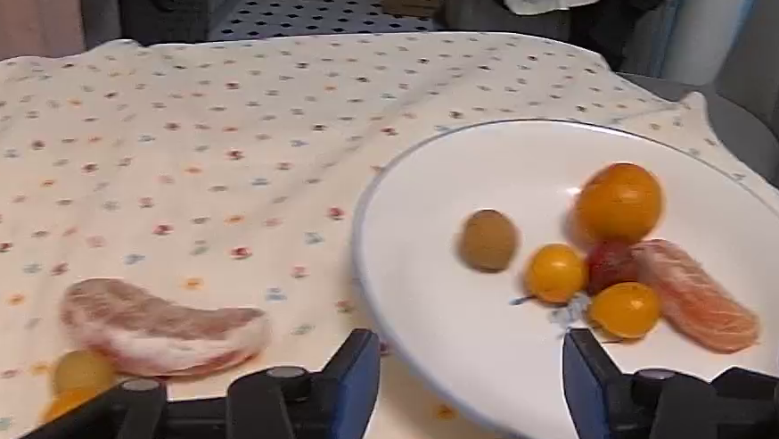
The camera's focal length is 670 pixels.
Suppose the image were accidentally flipped horizontally. Would the yellow-green fruit seen at (86, 369) then show up to the right or left of the small round orange citrus fruit seen at (621, 204)? Answer: right
From the camera's view, is it untrue that the small round orange citrus fruit seen at (621, 204) is not to the left of the yellow-green fruit seen at (86, 369)? Answer: no
